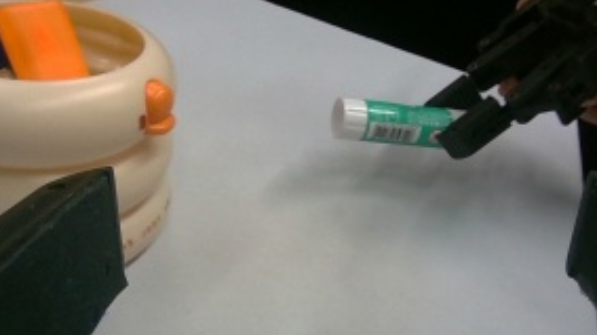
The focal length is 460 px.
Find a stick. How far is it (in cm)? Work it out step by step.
Pixel: (387, 121)
Edge pixels: (331, 117), (444, 128)
Span in the image = sqrt((444 - 331)**2 + (128 - 117)**2) = 114 px
Real span ~ 6.9 cm
Distance = focal length * real span / span in the image = 460 * 6.9 / 114 = 27.8 cm
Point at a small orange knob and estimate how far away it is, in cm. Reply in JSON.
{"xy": [161, 106], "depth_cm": 17.9}
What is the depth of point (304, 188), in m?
0.299
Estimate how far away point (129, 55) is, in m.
0.218
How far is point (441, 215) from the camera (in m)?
0.305
